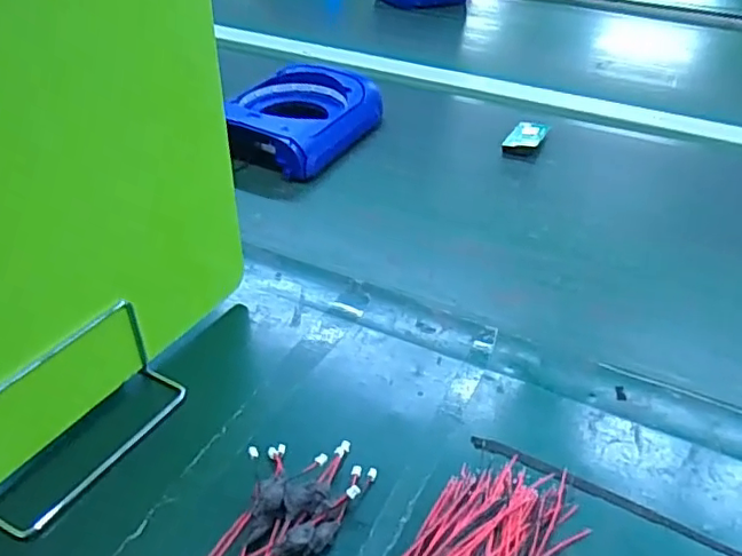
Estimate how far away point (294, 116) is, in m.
0.81
